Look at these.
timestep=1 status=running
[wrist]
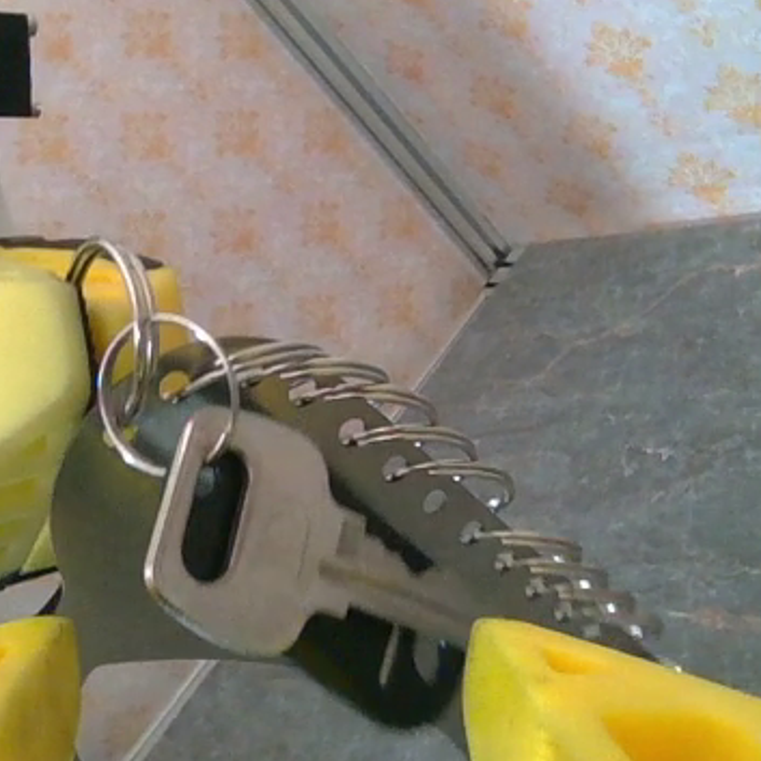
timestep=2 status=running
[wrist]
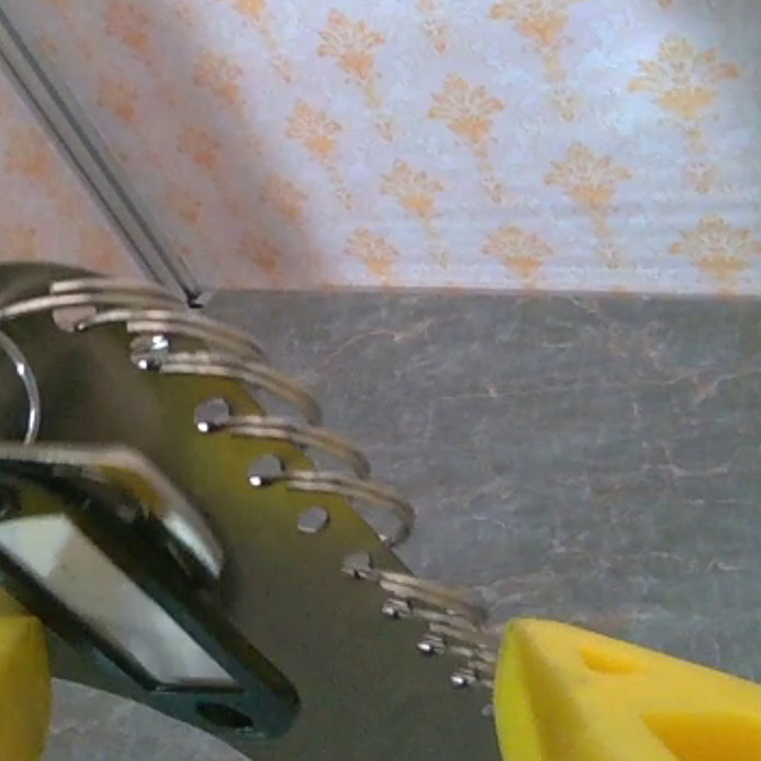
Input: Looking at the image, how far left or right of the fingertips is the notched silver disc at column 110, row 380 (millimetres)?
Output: From here, 16 mm left.
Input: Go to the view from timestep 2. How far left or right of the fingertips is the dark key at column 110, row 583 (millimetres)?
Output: 15 mm left, roughly.
